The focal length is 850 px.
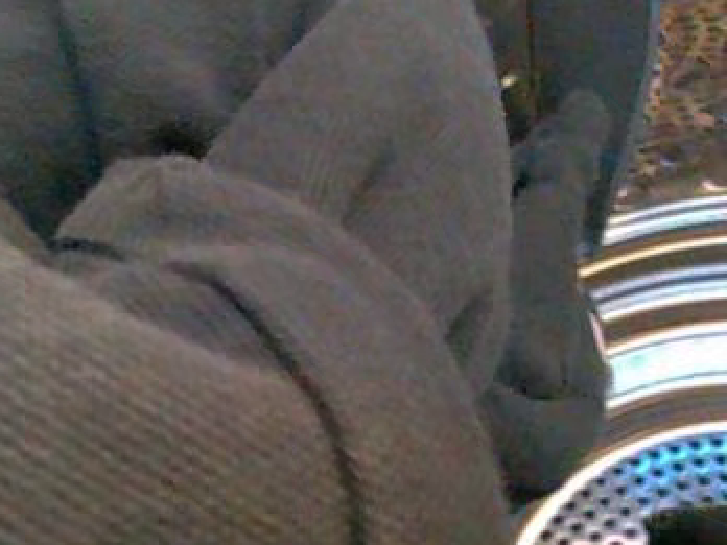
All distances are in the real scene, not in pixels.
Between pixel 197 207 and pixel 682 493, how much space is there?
0.514 metres

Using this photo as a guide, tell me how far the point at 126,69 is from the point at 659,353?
51.6cm

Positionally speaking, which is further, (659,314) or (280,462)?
(659,314)

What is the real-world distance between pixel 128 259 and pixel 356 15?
5.2 cm

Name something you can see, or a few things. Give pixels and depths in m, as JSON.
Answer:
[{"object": "grey garment", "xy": [170, 475], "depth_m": 0.053}]

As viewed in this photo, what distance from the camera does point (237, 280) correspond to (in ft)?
0.204

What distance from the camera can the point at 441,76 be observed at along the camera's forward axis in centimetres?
10.8

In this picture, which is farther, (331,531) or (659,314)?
(659,314)

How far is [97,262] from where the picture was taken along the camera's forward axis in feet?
0.213

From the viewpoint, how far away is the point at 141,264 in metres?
0.065

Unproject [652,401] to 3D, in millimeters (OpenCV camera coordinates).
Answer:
(186, 85, 559)

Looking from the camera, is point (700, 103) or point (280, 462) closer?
point (280, 462)

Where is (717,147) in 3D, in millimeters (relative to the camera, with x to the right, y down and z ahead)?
(198, -69, 500)

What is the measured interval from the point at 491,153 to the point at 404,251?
0.95 inches

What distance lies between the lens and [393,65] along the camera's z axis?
103 mm

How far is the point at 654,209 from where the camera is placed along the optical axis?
20.95 inches

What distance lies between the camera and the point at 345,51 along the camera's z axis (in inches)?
3.96

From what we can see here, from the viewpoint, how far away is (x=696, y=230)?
0.537 meters
